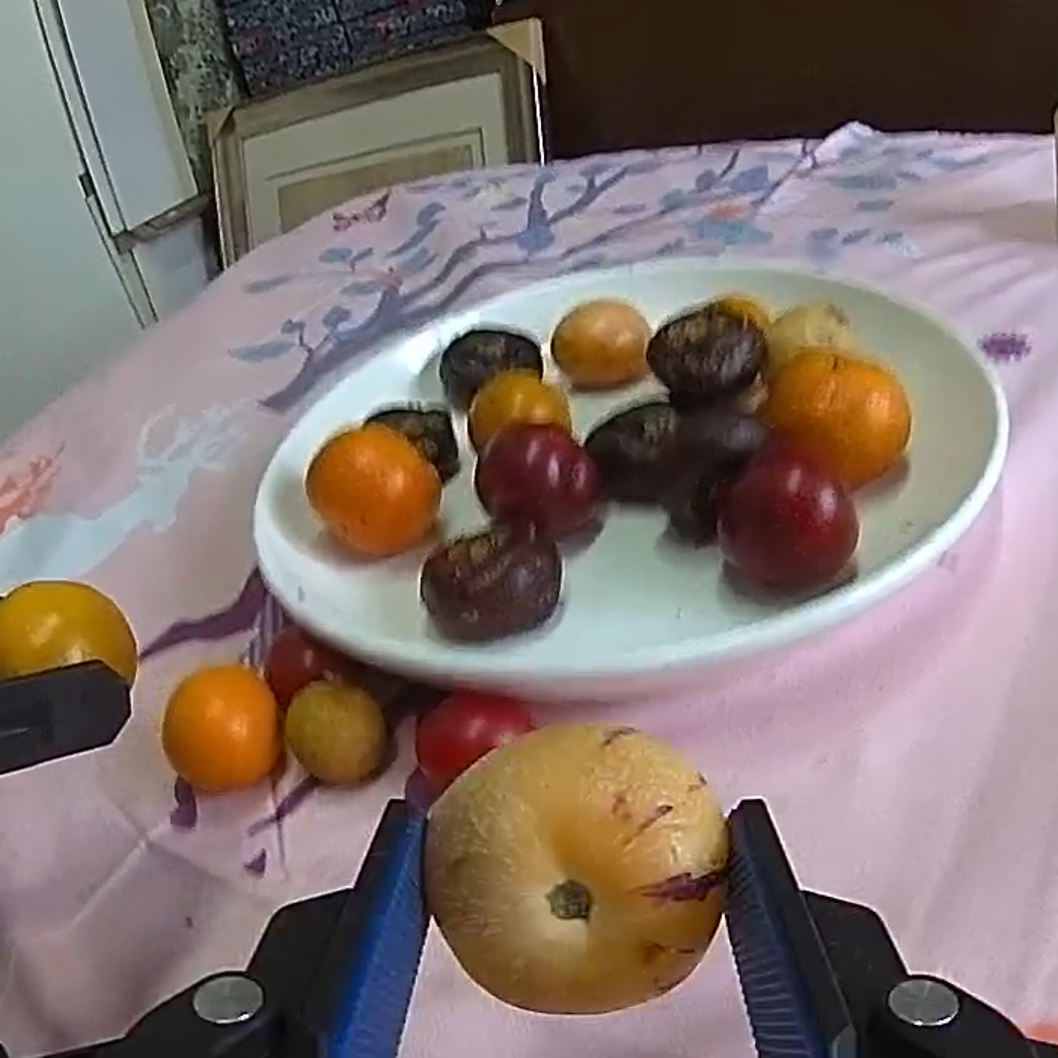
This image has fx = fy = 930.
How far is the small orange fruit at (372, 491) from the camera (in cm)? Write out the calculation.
Real span ≈ 3.9 cm
Edges: (332, 532), (416, 448)
Span in the image = √((416 − 332)² + (532 − 448)²) = 119 px
Depth = focal length × real span ÷ span in the image = 930 × 3.9 ÷ 119 = 30.5 cm
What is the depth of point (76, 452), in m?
0.471
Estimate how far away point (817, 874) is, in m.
0.197
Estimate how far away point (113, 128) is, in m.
1.310
